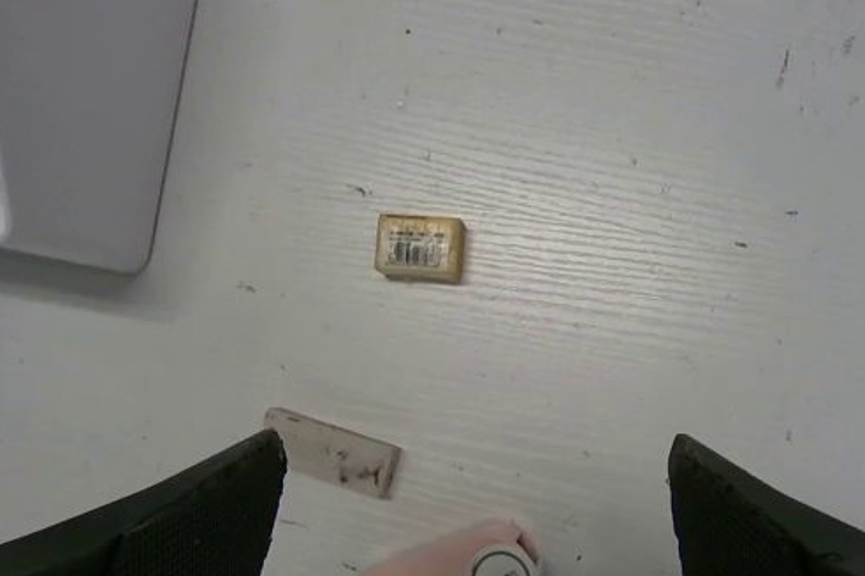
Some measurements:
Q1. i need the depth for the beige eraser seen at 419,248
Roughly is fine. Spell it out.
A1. Twenty-six centimetres

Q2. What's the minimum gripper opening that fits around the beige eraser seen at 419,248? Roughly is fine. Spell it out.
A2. Two centimetres

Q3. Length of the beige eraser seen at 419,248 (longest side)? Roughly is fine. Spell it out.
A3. Three centimetres

